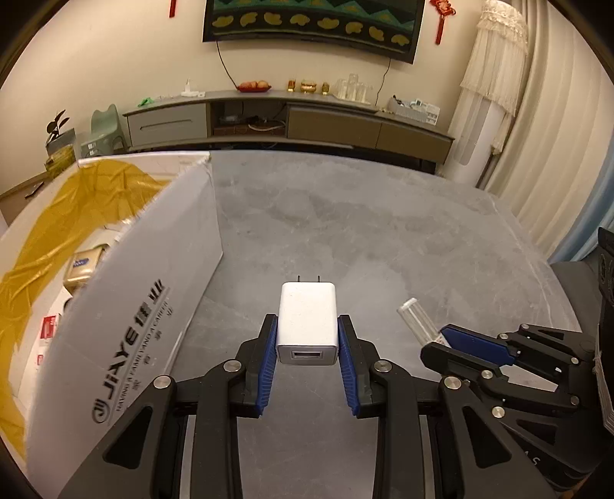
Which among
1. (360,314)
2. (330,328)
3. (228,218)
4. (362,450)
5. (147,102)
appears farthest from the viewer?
(147,102)

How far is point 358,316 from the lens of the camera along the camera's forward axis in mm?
226

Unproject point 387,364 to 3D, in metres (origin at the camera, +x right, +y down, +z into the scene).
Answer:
(0.030, 0.039, 0.078)

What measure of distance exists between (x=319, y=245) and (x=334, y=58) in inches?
65.51

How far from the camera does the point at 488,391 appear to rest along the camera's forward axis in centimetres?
7.3

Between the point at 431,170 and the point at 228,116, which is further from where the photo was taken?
the point at 431,170

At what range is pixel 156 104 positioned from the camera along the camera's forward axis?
1.067 metres

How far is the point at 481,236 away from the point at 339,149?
4.385 feet

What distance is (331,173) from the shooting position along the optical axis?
0.427m

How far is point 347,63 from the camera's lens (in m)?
1.220

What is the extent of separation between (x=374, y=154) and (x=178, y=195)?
1.676 meters

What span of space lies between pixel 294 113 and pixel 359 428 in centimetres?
144.4

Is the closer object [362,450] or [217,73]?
[362,450]

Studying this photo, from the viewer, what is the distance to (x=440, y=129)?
142.5cm

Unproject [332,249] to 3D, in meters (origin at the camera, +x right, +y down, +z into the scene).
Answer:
(0.031, -0.012, 0.286)

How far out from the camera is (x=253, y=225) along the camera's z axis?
0.300 m

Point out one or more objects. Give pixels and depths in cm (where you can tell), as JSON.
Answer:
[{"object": "big white cardboard box", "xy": [127, 307], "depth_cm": 10.5}, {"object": "small gold-coloured packet", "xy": [83, 268]}, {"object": "red label", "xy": [48, 326]}]

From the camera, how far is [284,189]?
37.0 cm
